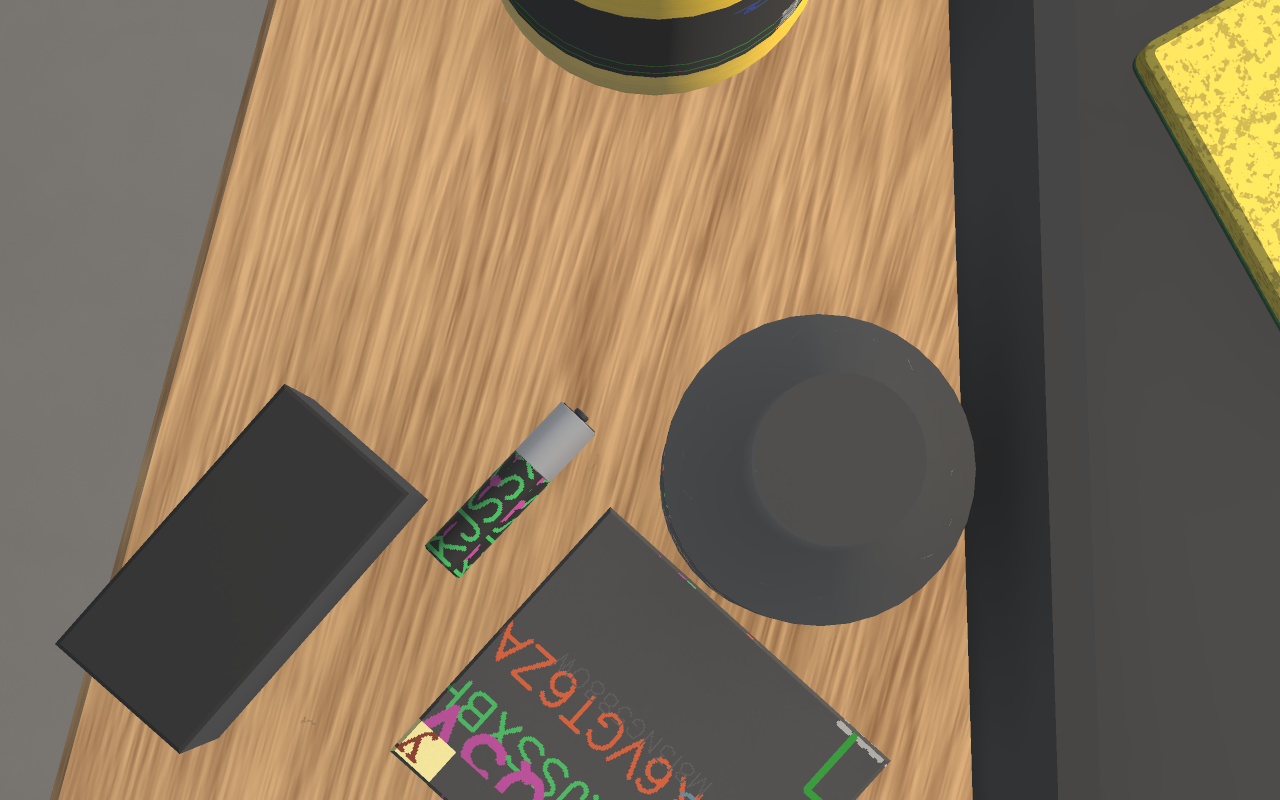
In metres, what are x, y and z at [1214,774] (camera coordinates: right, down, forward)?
(0.126, 0.082, 1.076)

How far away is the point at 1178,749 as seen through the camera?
1.076 m

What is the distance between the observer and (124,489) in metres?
1.913

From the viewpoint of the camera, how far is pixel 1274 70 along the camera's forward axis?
3.454 feet

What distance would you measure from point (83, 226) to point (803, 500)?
3.600ft

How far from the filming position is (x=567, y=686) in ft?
3.458

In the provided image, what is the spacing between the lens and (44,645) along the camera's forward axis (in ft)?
6.268

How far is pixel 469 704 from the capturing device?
1054 mm

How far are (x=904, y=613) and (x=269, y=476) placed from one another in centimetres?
16.6

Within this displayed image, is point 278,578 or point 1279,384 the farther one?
point 1279,384

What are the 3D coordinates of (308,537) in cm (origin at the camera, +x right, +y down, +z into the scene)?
(-6.7, 2.8, 98.6)

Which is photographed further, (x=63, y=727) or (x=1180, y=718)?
(x=63, y=727)

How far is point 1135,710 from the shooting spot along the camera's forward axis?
1077mm

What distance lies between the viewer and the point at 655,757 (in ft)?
3.456

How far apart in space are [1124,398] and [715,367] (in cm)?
16.8

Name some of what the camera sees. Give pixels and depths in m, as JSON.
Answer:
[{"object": "bottle", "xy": [817, 471], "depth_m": 0.850}, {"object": "box", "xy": [631, 698], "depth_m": 1.054}]

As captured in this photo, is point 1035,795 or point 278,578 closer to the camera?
point 1035,795

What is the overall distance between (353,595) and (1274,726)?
0.204 metres
